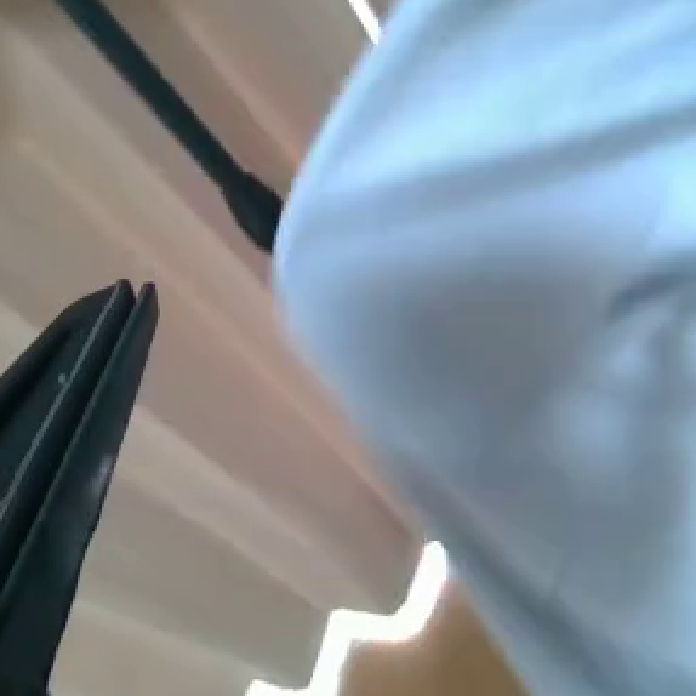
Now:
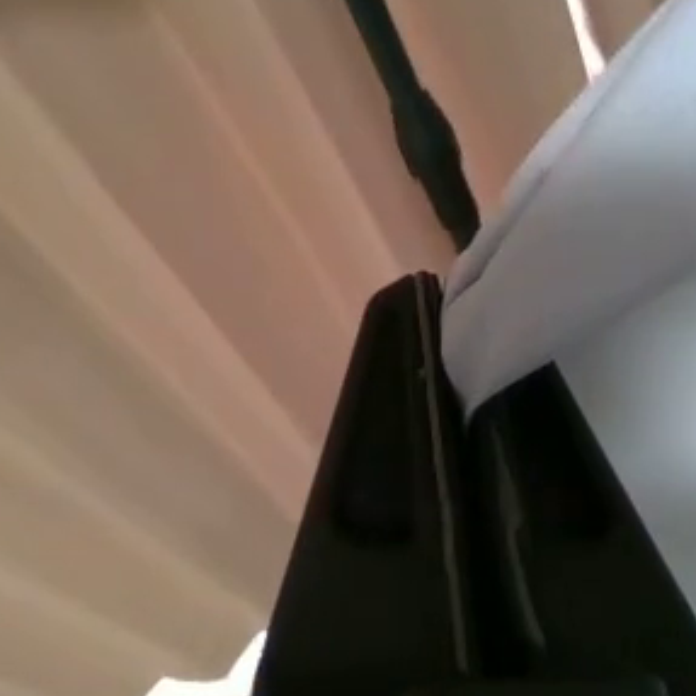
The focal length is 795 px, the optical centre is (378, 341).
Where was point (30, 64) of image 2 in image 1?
out of view
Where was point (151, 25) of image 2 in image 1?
[12, 144]
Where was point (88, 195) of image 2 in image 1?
out of view
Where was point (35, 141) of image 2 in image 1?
out of view
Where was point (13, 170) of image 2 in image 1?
out of view
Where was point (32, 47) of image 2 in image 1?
out of view
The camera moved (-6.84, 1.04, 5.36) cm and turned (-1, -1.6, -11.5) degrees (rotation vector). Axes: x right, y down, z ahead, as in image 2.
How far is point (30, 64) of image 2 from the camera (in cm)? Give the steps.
In image 1: out of view, so can't triangulate
Estimated depth ≈ 52.4 cm
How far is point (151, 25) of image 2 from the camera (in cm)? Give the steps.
In image 1: (12, 144)
Lens distortion: small
With the camera's turn undone = (12, 144) rotated by (1, 1.6, 11.5) degrees = (84, 65)
Shift in x = 84 - 151 = -67 px
Pixels from centre = 84 - 378 = -294 px
Depth = (focal length * move right - pixels from centre * move ahead) / shift = (795 * (-6.84) - (-294) * 5.36) / (-67) = (-5437.8 - (-1575.84)) / (-67) = -3861.96 / (-67) = 57.6 cm
